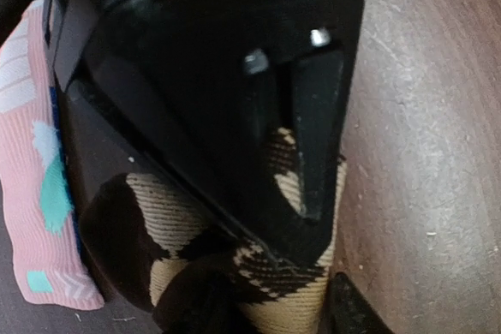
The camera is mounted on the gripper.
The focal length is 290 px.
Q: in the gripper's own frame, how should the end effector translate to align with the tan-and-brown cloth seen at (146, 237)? Correction is 0.050 m left and 0.011 m up.
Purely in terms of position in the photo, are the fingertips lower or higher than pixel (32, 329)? The fingertips are higher in the photo.
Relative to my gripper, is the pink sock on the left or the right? It's left for the pink sock.
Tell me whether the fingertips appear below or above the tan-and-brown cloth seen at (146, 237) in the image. In the image, the fingertips are below the tan-and-brown cloth seen at (146, 237).
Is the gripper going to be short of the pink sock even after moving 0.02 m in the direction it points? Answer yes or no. No.
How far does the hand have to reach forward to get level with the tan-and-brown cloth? The tan-and-brown cloth is 0.010 m ahead.
